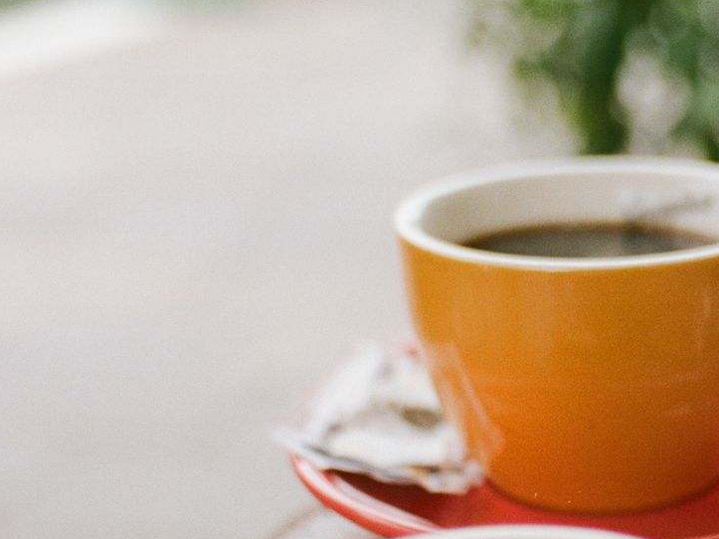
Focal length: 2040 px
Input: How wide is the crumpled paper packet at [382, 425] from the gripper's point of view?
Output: Approximately 4.1 centimetres.
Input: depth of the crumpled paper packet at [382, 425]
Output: Approximately 46.3 centimetres.
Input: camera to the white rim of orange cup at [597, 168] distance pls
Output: Approximately 47.2 centimetres.
